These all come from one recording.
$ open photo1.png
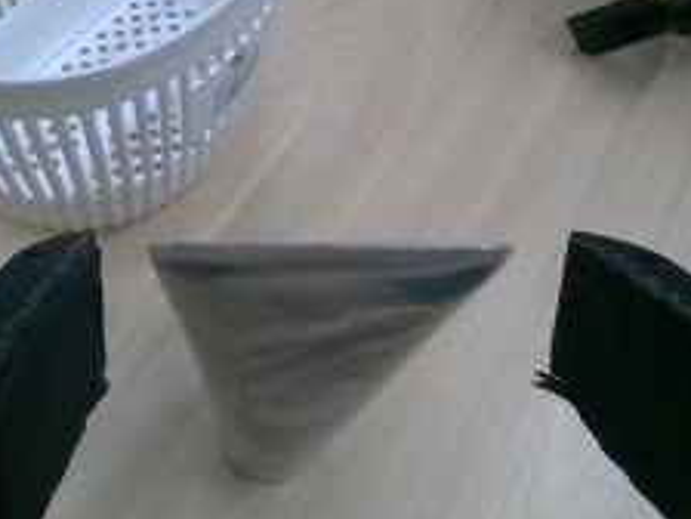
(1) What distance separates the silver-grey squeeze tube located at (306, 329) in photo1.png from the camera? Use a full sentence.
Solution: The silver-grey squeeze tube located at (306, 329) in photo1.png has a depth from the camera of 12.8cm.
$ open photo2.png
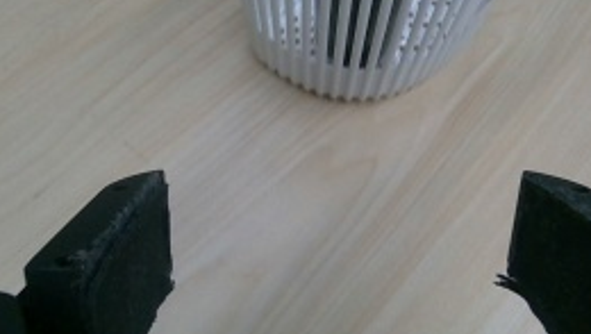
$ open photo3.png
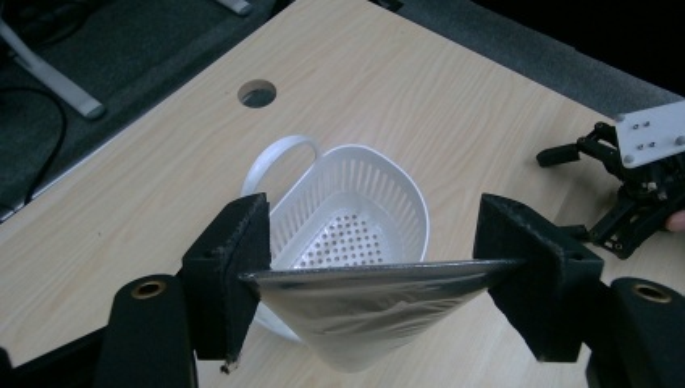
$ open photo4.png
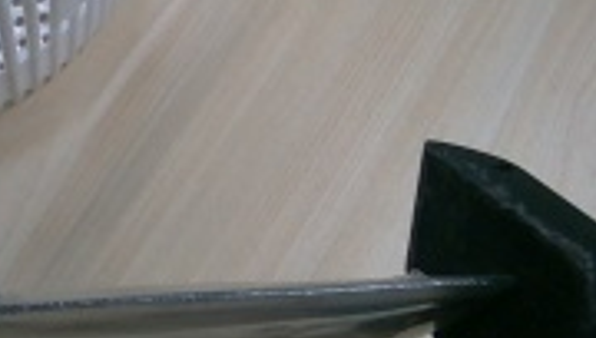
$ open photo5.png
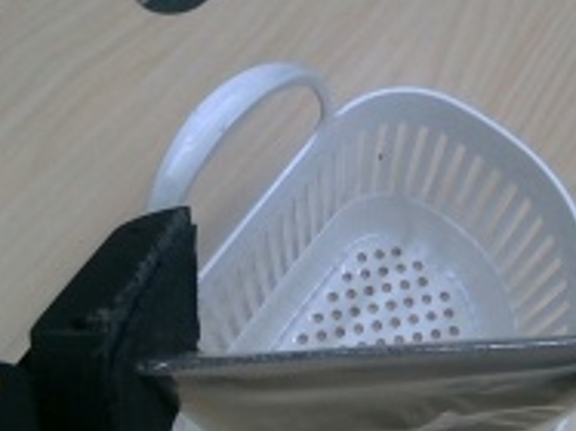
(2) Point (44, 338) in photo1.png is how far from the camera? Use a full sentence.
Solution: From where the picture was taken, point (44, 338) in photo1.png is about 7.6cm away.
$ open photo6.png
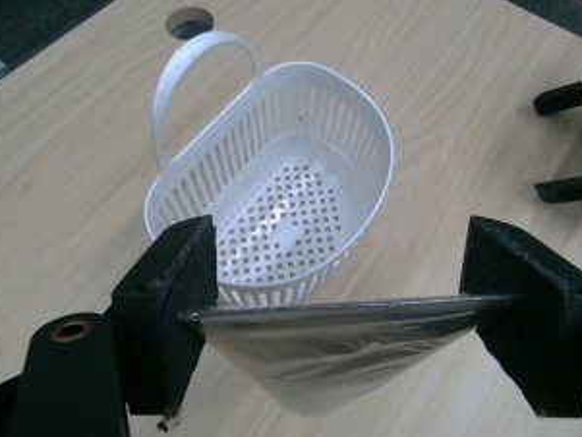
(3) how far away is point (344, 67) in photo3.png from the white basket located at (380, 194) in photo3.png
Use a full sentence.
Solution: The distance from the white basket located at (380, 194) in photo3.png to point (344, 67) in photo3.png is 22.9cm.
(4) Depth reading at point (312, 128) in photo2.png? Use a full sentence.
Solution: From where the picture was taken, point (312, 128) in photo2.png is about 25.6cm away.
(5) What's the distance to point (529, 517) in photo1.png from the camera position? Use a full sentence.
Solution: Point (529, 517) in photo1.png lies at roughly 24.4cm from the camera.
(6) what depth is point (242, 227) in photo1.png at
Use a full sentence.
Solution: In camera coordinates, point (242, 227) in photo1.png has a depth of 27.1cm.
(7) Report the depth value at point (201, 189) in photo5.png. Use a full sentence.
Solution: The camera is separated from point (201, 189) in photo5.png by 33.8cm.
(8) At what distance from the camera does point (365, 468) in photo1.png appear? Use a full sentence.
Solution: Seen from the camera, point (365, 468) in photo1.png lies at a depth of 24.0cm.
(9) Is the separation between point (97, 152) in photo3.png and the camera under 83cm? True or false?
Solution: True.
